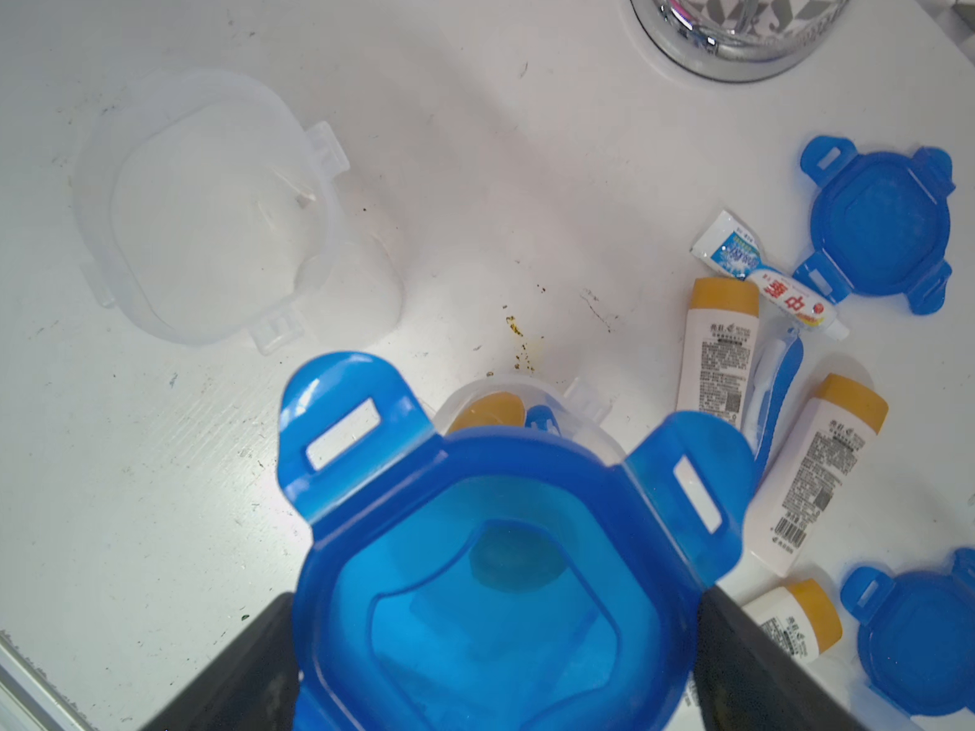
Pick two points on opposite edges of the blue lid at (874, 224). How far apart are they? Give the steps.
Real size ~ 8.8 cm
Opposite edges: (871, 294), (879, 152)
Size in pixels = sqrt((879 - 871)**2 + (294 - 152)**2) = 142 px
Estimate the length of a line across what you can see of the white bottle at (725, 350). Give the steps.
Real size ~ 4.1 cm
Opposite edges: (684, 344), (751, 355)
Size in pixels = sqrt((751 - 684)**2 + (355 - 344)**2) = 68 px
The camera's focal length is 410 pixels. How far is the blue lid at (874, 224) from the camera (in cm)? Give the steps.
Distance from the camera = focal length * real size / size in pixels = 410 * 8.8 / 142 = 25.4 cm
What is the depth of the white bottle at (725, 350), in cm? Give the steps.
Distance from the camera = focal length * real size / size in pixels = 410 * 4.1 / 68 = 24.7 cm
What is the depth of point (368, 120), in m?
0.272
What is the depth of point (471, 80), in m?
0.274
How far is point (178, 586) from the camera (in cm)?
26.6
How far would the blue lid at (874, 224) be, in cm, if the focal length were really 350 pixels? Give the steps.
Distance from the camera = focal length * real size / size in pixels = 350 * 8.8 / 142 = 21.7 cm
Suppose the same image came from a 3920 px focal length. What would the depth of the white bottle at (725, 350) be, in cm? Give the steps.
Distance from the camera = focal length * real size / size in pixels = 3920 * 4.1 / 68 = 236.4 cm
